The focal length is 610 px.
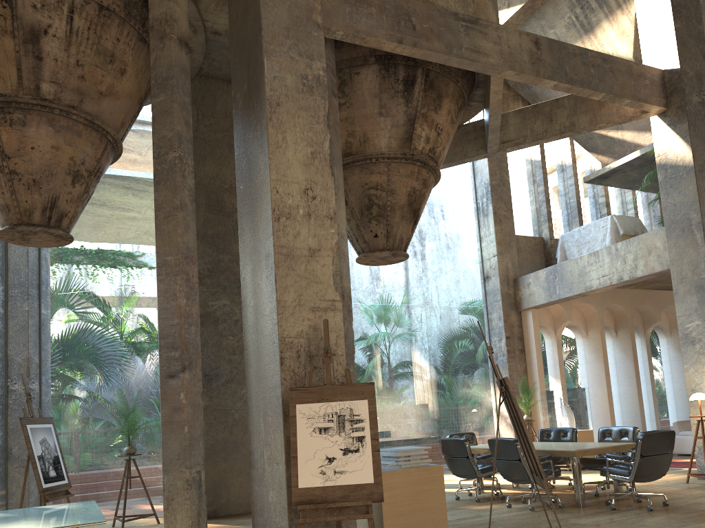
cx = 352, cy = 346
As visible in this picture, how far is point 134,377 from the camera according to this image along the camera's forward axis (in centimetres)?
4044

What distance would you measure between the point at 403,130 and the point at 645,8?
16.0 feet

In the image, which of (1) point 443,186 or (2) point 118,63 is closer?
(2) point 118,63

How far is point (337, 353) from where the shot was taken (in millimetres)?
5412

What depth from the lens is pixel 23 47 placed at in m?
6.38

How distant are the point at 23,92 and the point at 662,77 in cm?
900

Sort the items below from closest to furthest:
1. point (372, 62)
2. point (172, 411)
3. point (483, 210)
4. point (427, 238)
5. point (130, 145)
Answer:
point (172, 411)
point (372, 62)
point (483, 210)
point (130, 145)
point (427, 238)

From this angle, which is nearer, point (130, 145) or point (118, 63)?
point (118, 63)

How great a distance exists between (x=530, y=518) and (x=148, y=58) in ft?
23.6

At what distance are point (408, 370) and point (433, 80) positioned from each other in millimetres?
44907

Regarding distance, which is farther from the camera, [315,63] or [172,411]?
[172,411]

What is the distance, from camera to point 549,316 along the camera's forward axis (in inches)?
535

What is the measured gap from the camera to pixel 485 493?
905 cm

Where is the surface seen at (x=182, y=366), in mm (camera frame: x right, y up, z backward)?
(-1743, -217, -6214)

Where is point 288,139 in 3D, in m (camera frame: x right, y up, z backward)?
(-0.58, 1.87, -5.49)

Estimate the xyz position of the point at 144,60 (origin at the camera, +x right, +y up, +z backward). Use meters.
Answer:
(-2.55, 3.52, -7.44)

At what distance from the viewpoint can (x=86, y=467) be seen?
123ft

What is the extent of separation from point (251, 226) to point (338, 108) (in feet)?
8.86

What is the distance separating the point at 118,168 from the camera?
150 ft

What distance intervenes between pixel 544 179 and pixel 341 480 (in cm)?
1138

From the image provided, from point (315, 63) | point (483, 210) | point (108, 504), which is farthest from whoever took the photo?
point (108, 504)

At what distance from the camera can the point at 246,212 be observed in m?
6.03

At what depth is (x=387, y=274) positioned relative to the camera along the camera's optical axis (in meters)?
54.4
